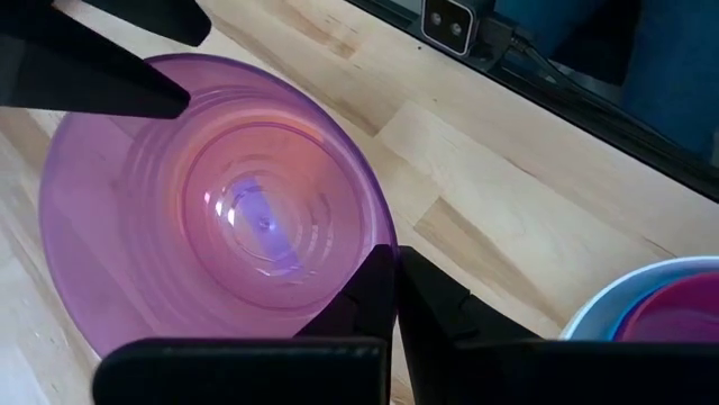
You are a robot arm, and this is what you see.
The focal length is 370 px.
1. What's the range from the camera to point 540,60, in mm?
268mm
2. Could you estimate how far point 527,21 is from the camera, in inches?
24.1in
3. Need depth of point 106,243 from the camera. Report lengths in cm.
13.2cm
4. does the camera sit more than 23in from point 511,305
no
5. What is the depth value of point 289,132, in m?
0.130m
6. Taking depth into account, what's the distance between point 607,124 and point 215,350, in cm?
31.0cm
